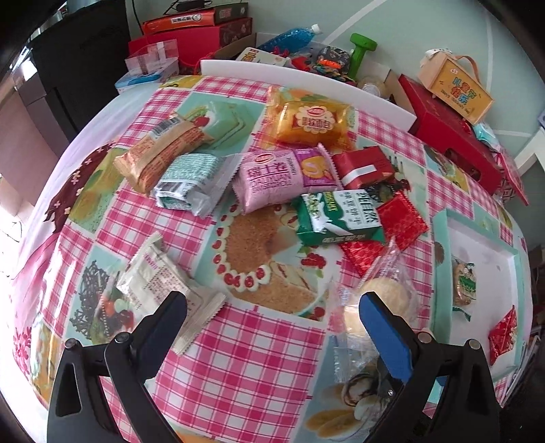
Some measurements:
The z-distance from the camera to pixel (158, 168) is 17.9 cm.
The z-distance from the camera to pixel (233, 247) is 17.9 cm.
The depth of pixel (181, 403) is 12.0 cm.
The nearer to the camera, of pixel (432, 252) and pixel (186, 383), is pixel (186, 383).
Pixel (233, 247) and pixel (149, 389) are 15.5 cm apart.
Relative to the camera, pixel (217, 336) sits at a depth of 14.9 cm.
Going straight from pixel (181, 403) to pixel (432, 252) covers 31.1 cm.
